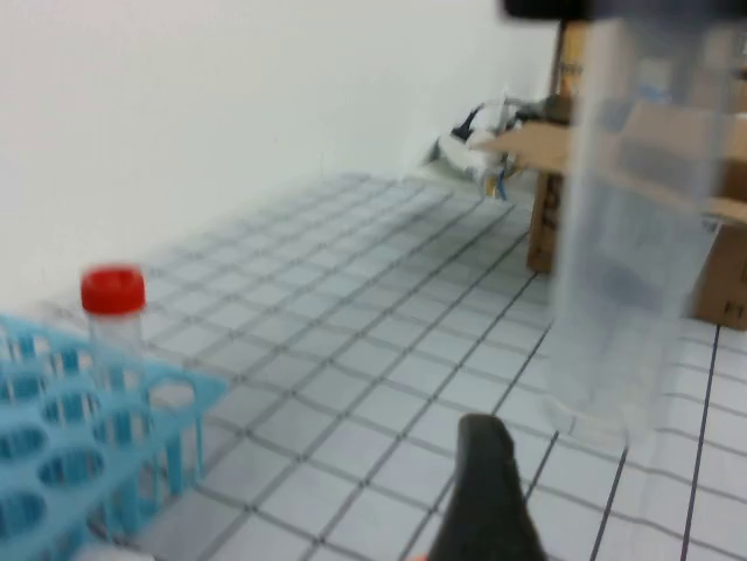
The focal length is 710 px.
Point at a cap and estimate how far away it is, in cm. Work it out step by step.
Pixel: (112, 289)
Opposite edges: (111, 266), (114, 315)
Apparent size = √((114 − 111)² + (315 − 266)²) = 49 px
Real size ≈ 2.4 cm
Distance = focal length × real size ÷ apparent size = 710 × 2.4 ÷ 49 = 34.8 cm
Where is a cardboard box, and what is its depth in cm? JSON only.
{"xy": [540, 145], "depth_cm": 66.0}
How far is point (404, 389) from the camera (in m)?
0.469
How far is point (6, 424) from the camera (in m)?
0.313
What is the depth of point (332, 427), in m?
0.424
